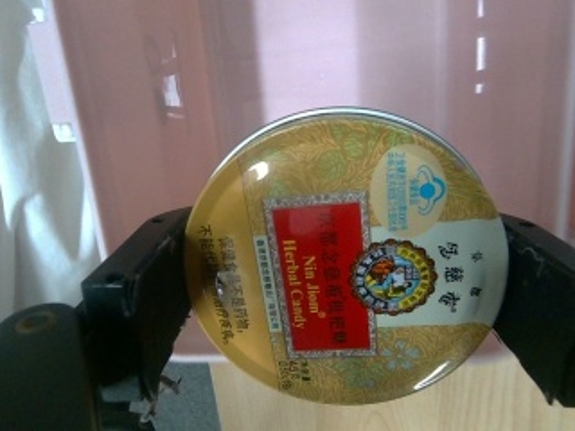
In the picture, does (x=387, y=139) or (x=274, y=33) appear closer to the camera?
(x=387, y=139)

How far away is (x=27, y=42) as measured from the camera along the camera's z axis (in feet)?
0.837

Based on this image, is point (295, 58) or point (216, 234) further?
point (295, 58)

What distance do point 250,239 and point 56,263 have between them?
26.4 centimetres

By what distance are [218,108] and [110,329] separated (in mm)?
203

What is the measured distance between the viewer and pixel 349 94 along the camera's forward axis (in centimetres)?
23.6

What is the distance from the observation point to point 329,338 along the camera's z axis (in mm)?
86

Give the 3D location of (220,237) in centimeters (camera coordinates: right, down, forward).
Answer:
(-1.4, 0.5, 8.3)

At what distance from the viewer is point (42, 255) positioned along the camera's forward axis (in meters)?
0.288

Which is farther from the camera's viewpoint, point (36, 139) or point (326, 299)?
point (36, 139)

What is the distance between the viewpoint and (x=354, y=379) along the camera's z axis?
8.9cm

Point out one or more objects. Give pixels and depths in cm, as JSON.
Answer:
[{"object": "round gold candy tin", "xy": [347, 257], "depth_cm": 8.0}]

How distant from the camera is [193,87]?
0.247 m

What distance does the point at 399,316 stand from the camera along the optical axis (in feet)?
0.273

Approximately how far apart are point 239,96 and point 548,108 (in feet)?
0.602

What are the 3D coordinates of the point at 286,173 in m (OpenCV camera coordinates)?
(0.000, -0.008, 0.077)

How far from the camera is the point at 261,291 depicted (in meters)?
0.085

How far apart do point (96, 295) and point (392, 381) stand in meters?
0.065
